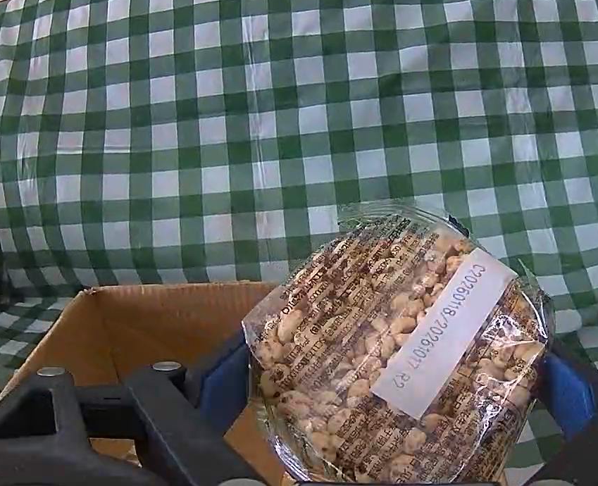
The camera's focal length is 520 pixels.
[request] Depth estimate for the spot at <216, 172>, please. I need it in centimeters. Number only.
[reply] 61.8
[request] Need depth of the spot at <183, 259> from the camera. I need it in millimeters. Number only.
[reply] 600
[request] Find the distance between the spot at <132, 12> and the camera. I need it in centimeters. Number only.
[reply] 61.1
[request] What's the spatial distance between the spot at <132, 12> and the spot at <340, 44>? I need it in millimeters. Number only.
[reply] 276
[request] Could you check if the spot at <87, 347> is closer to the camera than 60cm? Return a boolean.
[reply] true
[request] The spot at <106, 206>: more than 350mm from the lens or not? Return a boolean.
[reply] true
